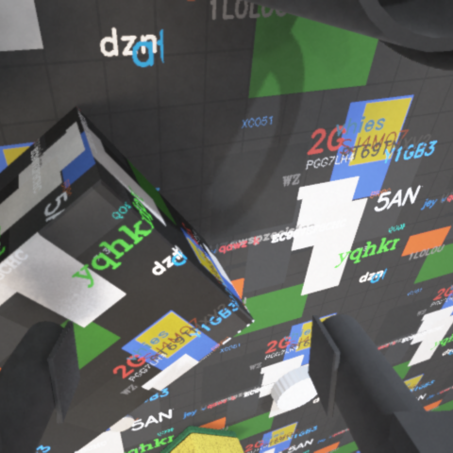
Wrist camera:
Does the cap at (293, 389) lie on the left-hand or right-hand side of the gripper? Right.
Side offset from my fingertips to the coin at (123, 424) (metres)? Left: 0.054 metres.
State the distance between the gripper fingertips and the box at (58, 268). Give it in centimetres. 5.0 centimetres.
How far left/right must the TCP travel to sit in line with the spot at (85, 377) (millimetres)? Left: 44 millimetres.
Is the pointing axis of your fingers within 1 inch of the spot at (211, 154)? Nope.
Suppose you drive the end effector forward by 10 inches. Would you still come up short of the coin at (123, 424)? Nope.
